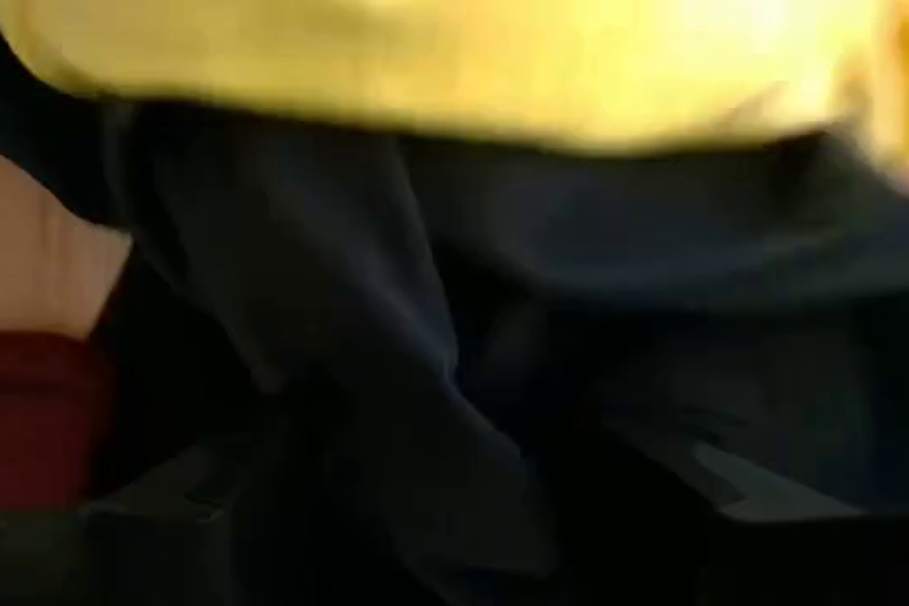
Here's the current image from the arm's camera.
Operator: Depth of the yellow garment located at (608, 76) from the viewer?
Robot: The depth at the yellow garment located at (608, 76) is 0.094 m.
Operator: You're looking through the wrist camera. How would you move to aim straight at the yellow garment located at (608, 76)?
Robot: The in-plane displacement between the gripper axis and the yellow garment located at (608, 76) amounts to 0.029 m to the right and 0.060 m up.
